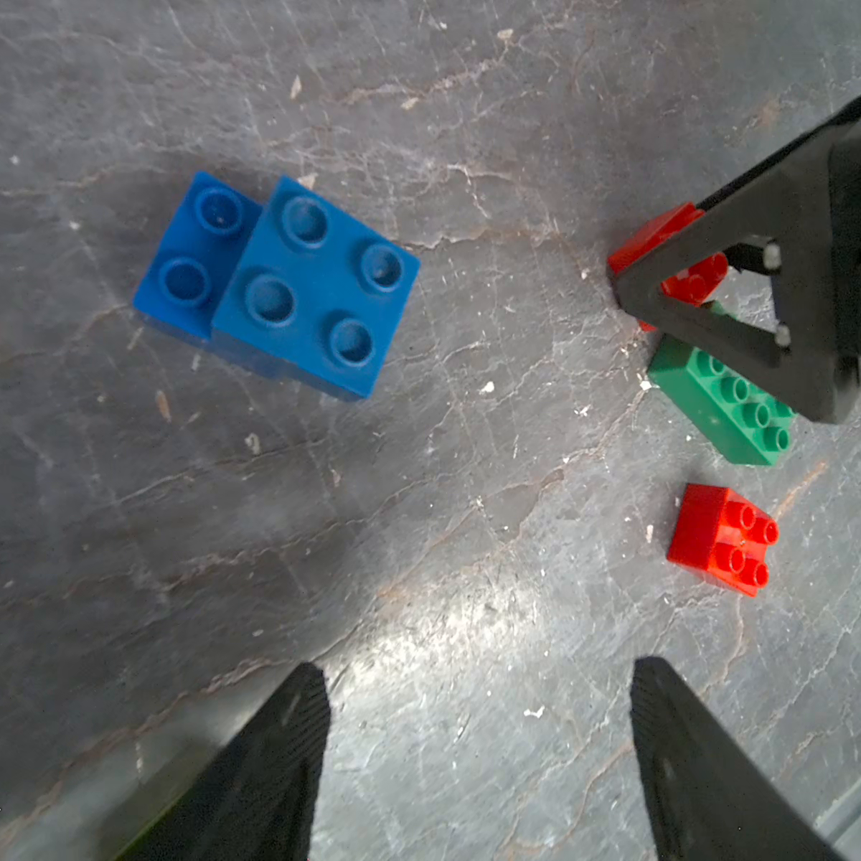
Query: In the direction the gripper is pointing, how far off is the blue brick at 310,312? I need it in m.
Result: about 0.032m
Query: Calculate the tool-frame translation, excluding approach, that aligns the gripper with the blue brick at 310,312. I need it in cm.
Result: left 3.2cm; up 6.3cm
